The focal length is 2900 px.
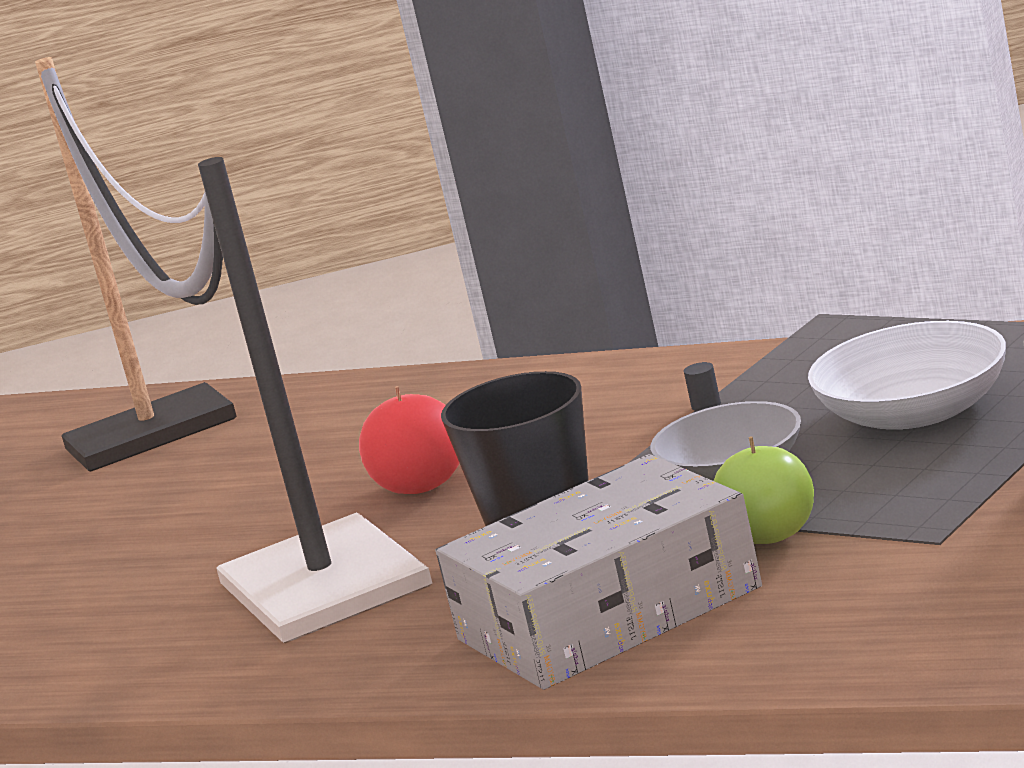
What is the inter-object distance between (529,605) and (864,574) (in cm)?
20.9

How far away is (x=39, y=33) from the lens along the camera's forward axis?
5243 millimetres

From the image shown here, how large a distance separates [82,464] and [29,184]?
3247mm

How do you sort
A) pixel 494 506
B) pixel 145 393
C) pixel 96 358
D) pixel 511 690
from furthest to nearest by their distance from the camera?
1. pixel 96 358
2. pixel 145 393
3. pixel 494 506
4. pixel 511 690

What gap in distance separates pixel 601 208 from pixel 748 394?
6.118ft

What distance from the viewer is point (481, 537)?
5.671 ft

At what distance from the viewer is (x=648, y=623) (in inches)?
66.57

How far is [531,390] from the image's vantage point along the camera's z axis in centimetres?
186.5

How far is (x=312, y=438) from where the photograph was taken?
211.9 cm

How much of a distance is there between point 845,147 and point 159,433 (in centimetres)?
180.9

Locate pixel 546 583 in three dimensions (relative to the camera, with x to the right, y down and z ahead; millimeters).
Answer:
(20, 113, 1650)

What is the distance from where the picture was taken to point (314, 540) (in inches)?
72.80

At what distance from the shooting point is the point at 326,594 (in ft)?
5.968

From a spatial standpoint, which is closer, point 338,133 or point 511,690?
point 511,690

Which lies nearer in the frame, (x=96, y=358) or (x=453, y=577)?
(x=453, y=577)

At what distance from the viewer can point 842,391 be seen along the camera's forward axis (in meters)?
1.938

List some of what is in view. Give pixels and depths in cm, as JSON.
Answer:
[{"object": "bowl", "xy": [725, 434], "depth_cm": 192.2}, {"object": "box", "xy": [599, 569], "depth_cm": 166.6}]

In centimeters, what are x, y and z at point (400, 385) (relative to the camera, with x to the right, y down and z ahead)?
(-8.4, 0.1, 218.1)
